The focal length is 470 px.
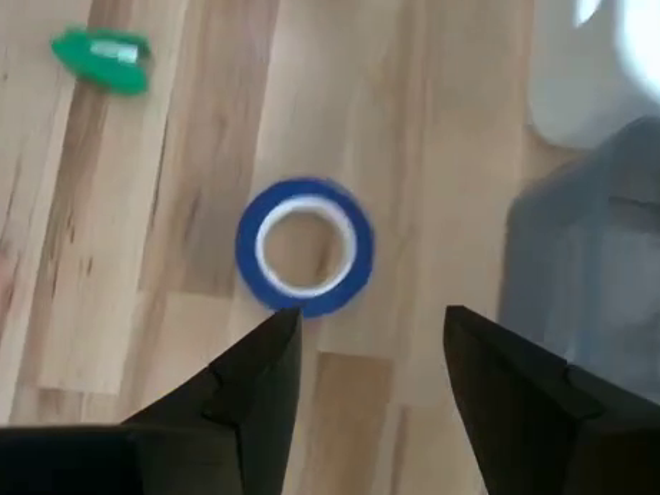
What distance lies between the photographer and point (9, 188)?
0.691 ft

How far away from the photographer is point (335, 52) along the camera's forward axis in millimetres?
235

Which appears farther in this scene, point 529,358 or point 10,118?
point 10,118

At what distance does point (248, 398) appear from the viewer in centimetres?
6.5

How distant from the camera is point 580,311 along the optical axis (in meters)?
0.167

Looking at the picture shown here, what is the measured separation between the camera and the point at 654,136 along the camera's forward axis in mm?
175

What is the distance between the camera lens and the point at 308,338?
0.735 feet

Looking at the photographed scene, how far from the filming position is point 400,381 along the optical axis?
229mm

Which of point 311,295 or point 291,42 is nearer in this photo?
point 311,295

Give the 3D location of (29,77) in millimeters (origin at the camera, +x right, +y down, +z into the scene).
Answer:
(-140, -79, 215)

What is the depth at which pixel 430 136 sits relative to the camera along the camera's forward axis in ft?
0.782

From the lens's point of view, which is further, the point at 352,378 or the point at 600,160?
the point at 352,378

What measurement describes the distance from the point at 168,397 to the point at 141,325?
164 millimetres

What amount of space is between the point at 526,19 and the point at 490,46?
0.027 meters

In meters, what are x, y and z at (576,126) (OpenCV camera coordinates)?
(0.117, -0.058, 0.217)

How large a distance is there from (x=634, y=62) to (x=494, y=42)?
95 millimetres

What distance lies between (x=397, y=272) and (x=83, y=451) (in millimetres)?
203
